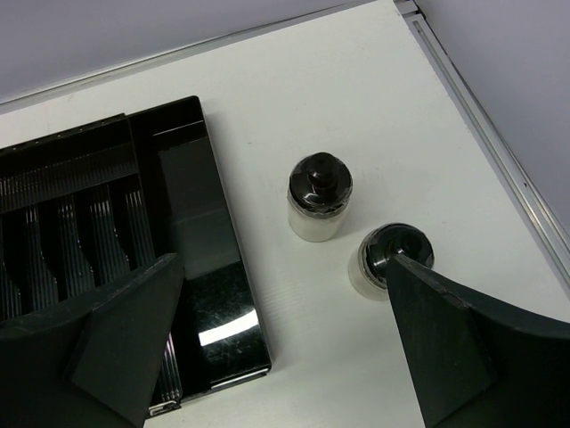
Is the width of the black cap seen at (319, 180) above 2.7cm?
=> yep
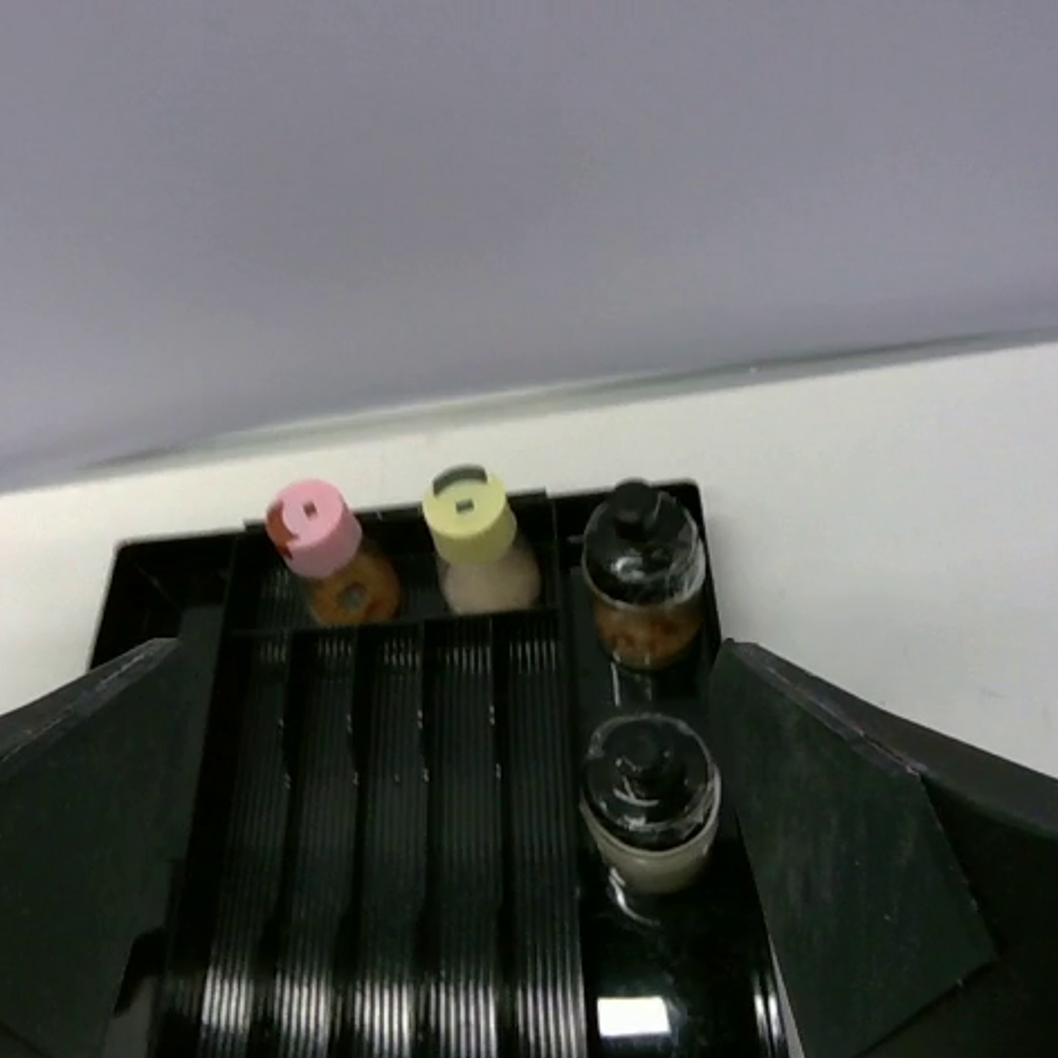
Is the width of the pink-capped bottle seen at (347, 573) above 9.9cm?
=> nope
